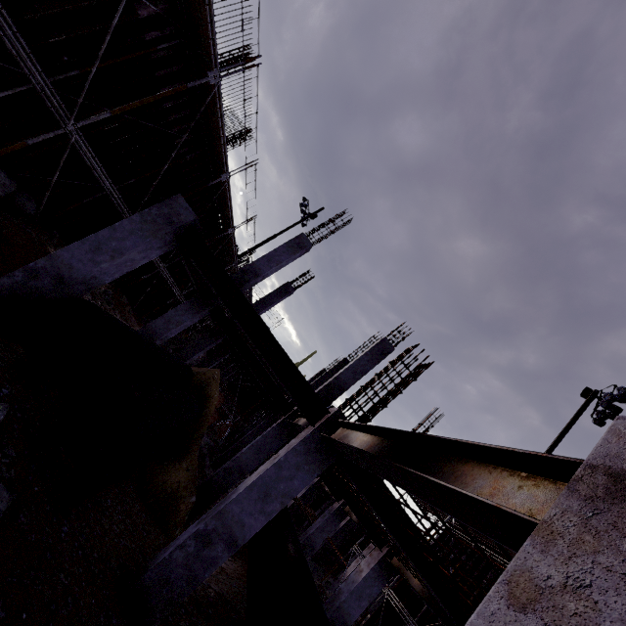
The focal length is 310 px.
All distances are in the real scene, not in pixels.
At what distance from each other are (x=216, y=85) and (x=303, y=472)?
10063mm

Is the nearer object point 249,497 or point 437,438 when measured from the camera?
point 437,438

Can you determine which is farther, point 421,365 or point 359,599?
point 359,599

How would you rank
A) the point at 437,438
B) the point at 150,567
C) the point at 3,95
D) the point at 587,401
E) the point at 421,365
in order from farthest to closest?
the point at 587,401
the point at 3,95
the point at 421,365
the point at 150,567
the point at 437,438

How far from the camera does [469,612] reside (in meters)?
4.94

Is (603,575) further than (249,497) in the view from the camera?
No

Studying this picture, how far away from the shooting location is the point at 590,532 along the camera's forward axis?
98cm

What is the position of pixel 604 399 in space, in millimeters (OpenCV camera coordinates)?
(15435, 4576, 16547)

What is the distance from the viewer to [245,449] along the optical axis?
9.62 m

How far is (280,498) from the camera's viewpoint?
4895mm

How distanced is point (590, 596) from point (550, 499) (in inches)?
31.2

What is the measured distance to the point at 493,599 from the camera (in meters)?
1.00

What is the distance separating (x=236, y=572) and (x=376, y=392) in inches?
333

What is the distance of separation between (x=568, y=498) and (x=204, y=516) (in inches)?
210

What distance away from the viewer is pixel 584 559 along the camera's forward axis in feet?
3.04

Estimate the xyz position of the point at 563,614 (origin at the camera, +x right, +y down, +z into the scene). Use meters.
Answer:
(0.68, 0.82, 0.85)

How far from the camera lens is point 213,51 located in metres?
8.21

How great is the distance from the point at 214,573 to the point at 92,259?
30.4 ft

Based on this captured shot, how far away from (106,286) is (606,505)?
60.3 ft

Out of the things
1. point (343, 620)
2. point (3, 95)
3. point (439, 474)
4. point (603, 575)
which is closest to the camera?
point (603, 575)

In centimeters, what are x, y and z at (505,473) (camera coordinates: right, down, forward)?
(114, 96, 186)

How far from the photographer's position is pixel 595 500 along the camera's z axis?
106 centimetres

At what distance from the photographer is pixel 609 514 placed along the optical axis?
99cm
